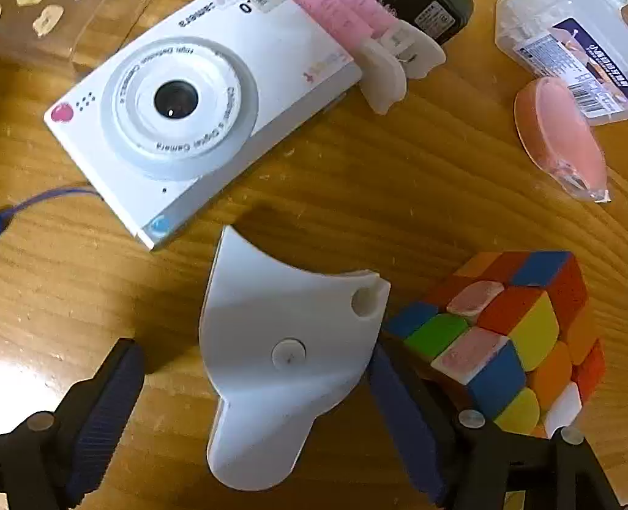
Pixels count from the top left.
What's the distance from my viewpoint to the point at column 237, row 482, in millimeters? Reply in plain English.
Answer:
Along the camera's viewing axis, the point at column 237, row 482 is 111 mm out.
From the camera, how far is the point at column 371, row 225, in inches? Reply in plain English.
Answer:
In this image, the depth of the point at column 371, row 225 is roughly 5.3 in.
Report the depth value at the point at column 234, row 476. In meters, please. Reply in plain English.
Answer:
The point at column 234, row 476 has a depth from the camera of 0.110 m.
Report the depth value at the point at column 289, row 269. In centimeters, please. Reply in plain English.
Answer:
The camera is separated from the point at column 289, row 269 by 10.5 cm.
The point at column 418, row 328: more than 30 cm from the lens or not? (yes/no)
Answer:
No.
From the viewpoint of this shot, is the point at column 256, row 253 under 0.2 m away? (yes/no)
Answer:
Yes.
